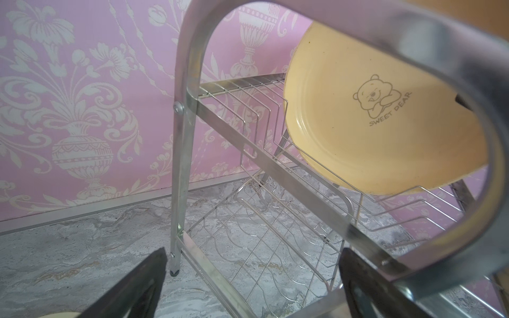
Input: If a marble started at the yellow plate near column 377, row 119 and rolled straight toward the right edge of the photo, would it cross the photo's centre line?
Output: no
Input: If the gripper sweeps from the far left of the camera view to the far right, does it pass the rack leg near column 184, row 116 after or before passing its current position?
Output: before
